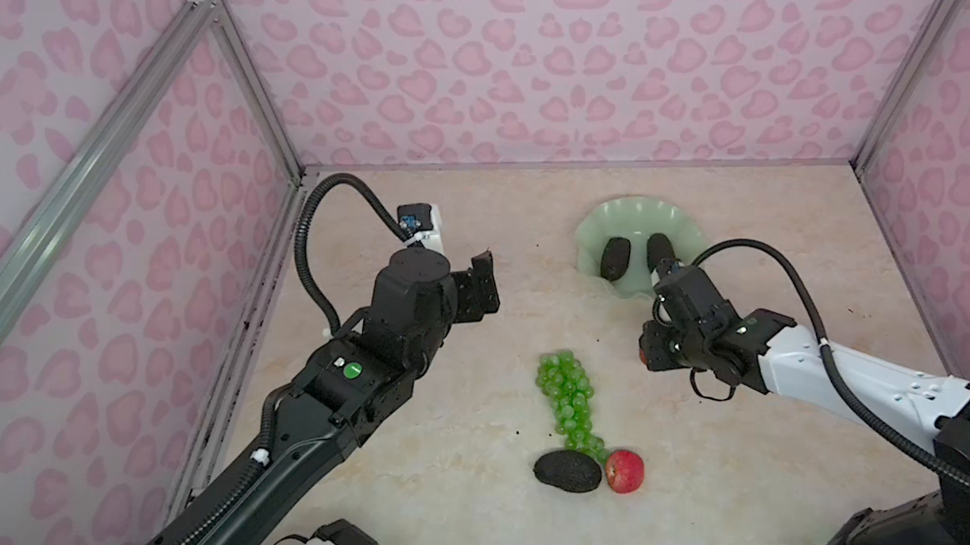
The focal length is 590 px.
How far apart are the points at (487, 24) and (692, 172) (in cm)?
51.2
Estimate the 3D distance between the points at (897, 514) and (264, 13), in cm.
111.9
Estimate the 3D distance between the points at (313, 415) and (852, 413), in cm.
43.5
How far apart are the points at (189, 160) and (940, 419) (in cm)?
102.4
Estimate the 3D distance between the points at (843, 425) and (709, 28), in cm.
67.5
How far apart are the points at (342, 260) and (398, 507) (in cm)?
45.2
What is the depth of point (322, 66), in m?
1.084
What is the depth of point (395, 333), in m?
0.538
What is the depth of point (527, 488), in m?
0.835
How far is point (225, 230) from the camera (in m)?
1.037
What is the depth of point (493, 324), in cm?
100.1
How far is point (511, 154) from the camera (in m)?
1.250
